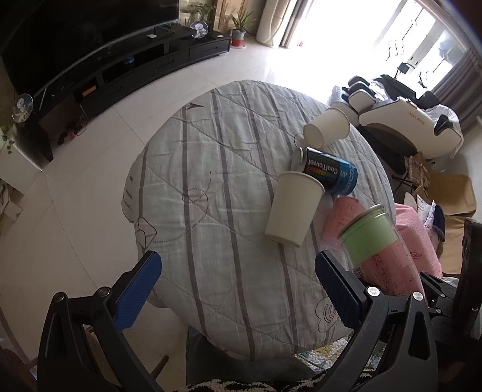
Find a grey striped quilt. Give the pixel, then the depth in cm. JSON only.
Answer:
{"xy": [211, 181], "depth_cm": 27.4}

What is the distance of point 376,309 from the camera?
1.94 inches

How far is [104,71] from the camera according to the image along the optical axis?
33.73 inches

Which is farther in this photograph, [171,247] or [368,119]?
[368,119]

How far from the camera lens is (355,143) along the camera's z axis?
376mm

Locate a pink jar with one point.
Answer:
(344, 220)

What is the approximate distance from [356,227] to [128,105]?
5.146ft

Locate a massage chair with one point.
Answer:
(404, 117)

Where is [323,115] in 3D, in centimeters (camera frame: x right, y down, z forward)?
(17.2, -16.6, 31.3)

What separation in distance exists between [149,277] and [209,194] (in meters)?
0.18

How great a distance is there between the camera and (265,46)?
1.84m

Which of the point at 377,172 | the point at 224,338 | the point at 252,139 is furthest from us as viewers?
the point at 377,172

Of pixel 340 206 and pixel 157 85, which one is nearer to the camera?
pixel 340 206

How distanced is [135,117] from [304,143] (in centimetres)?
124.7

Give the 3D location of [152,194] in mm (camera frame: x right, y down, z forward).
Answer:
(-123, -6, 251)

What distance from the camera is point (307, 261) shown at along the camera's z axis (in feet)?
0.85

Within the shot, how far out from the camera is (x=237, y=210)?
26.7cm

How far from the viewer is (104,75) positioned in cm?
87.6

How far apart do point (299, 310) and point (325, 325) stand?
6.5 cm

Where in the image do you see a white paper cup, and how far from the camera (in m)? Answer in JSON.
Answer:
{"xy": [294, 208], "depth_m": 0.226}

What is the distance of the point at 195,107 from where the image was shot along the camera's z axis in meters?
0.32
